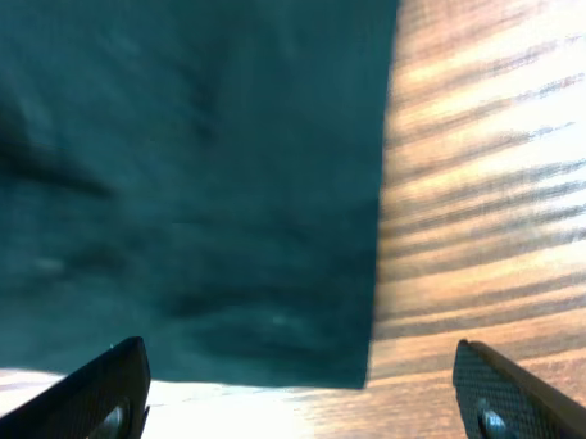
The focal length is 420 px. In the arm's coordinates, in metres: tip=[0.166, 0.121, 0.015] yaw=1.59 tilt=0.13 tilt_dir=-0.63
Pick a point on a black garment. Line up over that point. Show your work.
Black garment: pixel (144, 112)
Spot straight below the gripper: (317, 285)
Gap right in the image: about -0.040 m
Gap up in the image: about 0.049 m
Image right, in the arm's axes = (cos(yaw), sin(yaw)) = (cos(1.59), sin(1.59)) = (-0.019, 1.000)
Image up, in the arm's axes = (-sin(yaw), cos(yaw)) = (-1.000, -0.019)
Move = gap right * image right + gap up * image up = -0.040 * (-0.019, 1.000) + 0.049 * (-1.000, -0.019) = (-0.048, -0.041) m
Target = tip + move = (0.166, 0.121) + (-0.048, -0.041) = (0.118, 0.080) m
Length of the move = sqrt((-0.048)^2 + (-0.041)^2) = 0.063 m
Lined up before the move (within 0.02 m)? 0.063 >= 0.02, so no
